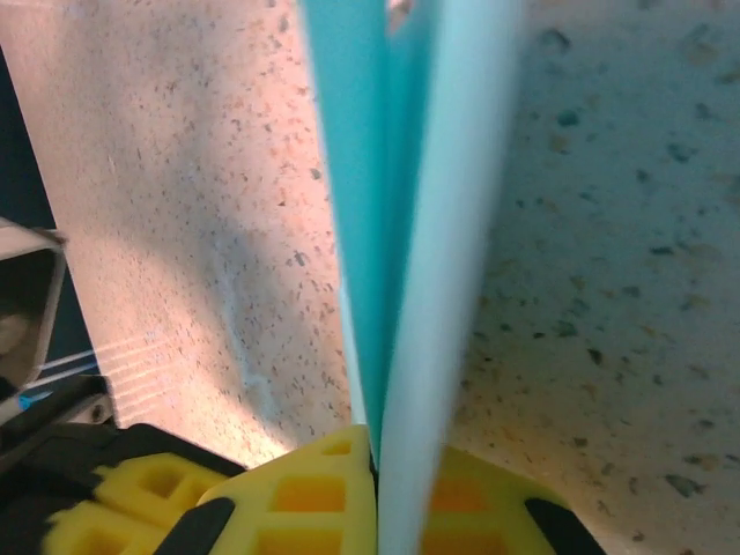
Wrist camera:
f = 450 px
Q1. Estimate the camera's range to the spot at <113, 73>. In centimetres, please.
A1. 21.3 centimetres

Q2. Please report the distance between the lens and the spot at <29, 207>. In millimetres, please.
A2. 521 millimetres

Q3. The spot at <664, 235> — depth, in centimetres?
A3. 5.8 centimetres

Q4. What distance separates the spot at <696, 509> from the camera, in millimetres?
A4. 64 millimetres

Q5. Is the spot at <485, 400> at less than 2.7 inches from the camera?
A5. no

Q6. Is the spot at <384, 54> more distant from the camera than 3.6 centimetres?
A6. yes

